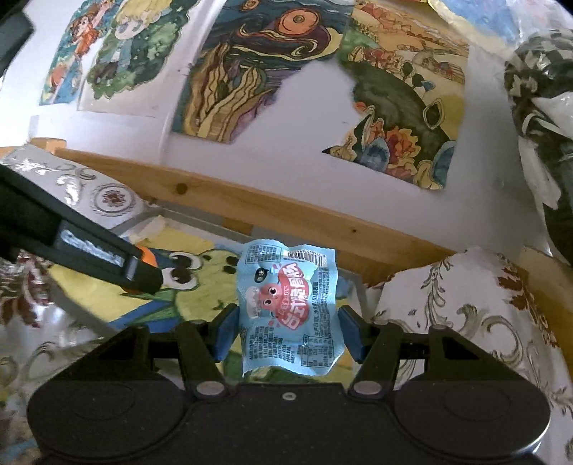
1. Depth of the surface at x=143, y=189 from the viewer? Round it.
0.41 meters
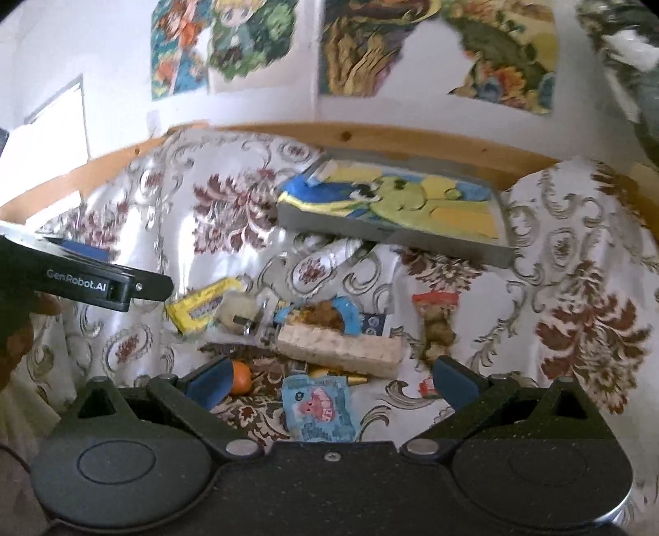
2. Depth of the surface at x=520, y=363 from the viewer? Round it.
0.28 meters
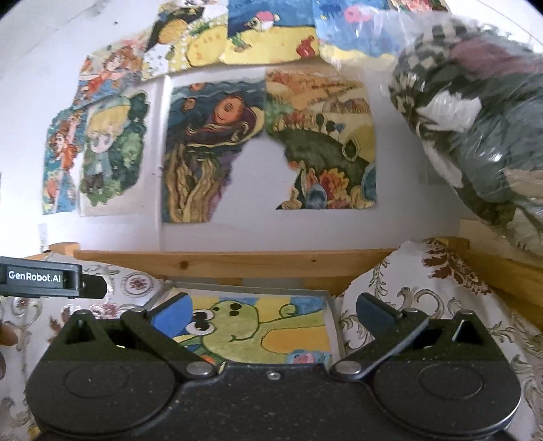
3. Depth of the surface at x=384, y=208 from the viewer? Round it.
0.58 meters
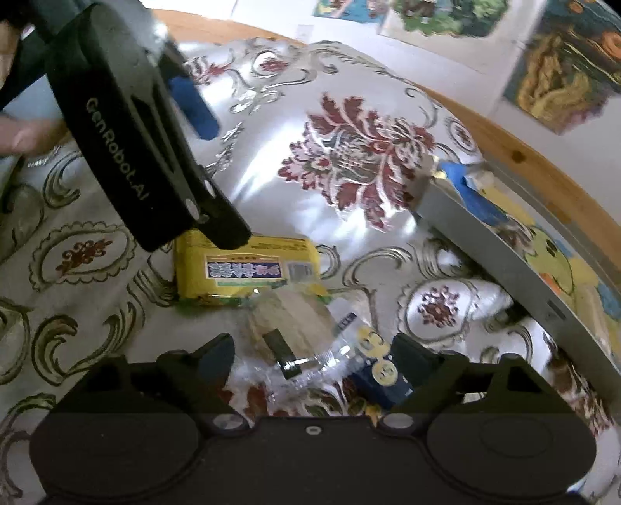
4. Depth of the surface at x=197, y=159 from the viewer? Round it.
0.24 meters
